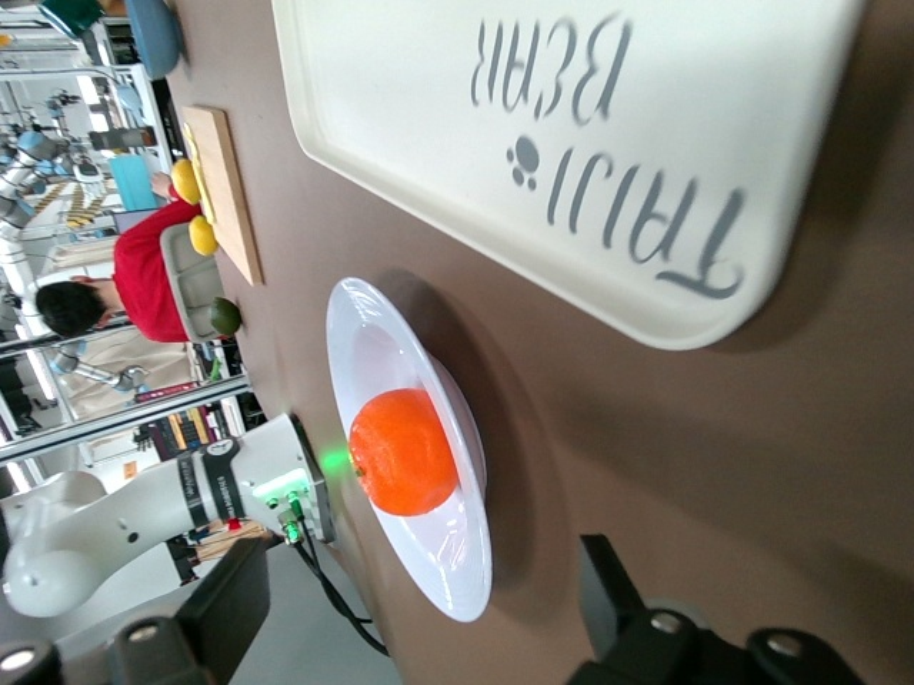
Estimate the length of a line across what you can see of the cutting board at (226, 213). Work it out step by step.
Real size ~ 24.0 cm
Endpoints: (202, 108), (240, 272)
Size in the image = sqrt((240 - 202)**2 + (272 - 108)**2) = 168 px
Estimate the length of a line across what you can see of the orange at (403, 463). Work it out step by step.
Real size ~ 7.2 cm
Endpoints: (381, 394), (420, 513)
Size in the image = sqrt((420 - 381)**2 + (513 - 394)**2) = 125 px
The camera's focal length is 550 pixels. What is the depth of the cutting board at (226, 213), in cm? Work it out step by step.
Distance = focal length * real size / size in the image = 550 * 24.0 / 168 = 78.6 cm
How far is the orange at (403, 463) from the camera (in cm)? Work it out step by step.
Distance = focal length * real size / size in the image = 550 * 7.2 / 125 = 31.7 cm
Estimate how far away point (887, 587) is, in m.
0.136
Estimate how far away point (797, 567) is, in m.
0.156
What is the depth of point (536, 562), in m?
0.298
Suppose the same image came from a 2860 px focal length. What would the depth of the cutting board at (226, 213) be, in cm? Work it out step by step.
Distance = focal length * real size / size in the image = 2860 * 24.0 / 168 = 408.6 cm
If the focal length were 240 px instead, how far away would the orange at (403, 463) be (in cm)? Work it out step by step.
Distance = focal length * real size / size in the image = 240 * 7.2 / 125 = 13.8 cm
